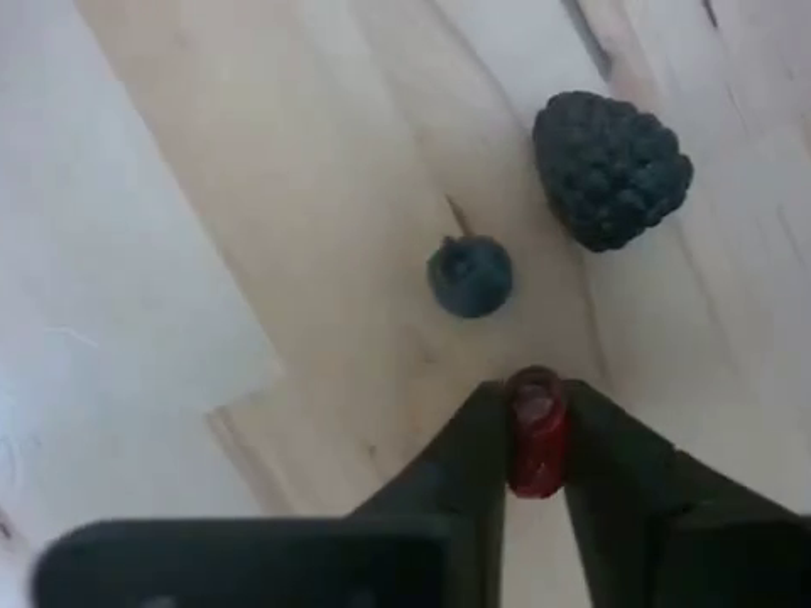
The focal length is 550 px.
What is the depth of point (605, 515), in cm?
7.6
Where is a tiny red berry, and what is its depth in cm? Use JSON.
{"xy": [538, 428], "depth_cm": 9.0}
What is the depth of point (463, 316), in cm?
9.6
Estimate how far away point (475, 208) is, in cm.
9.7
